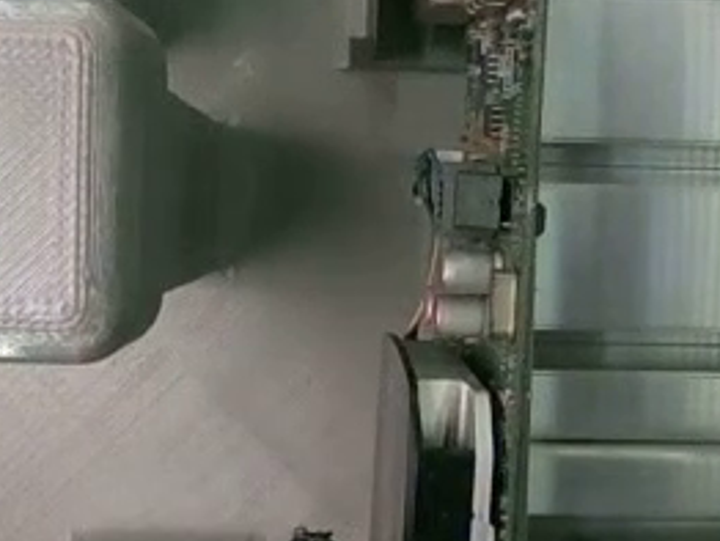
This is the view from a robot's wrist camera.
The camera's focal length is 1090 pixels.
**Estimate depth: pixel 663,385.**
231 millimetres

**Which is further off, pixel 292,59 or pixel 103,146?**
pixel 292,59

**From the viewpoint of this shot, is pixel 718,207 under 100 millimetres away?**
no

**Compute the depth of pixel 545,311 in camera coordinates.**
230 millimetres

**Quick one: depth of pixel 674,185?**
228 millimetres

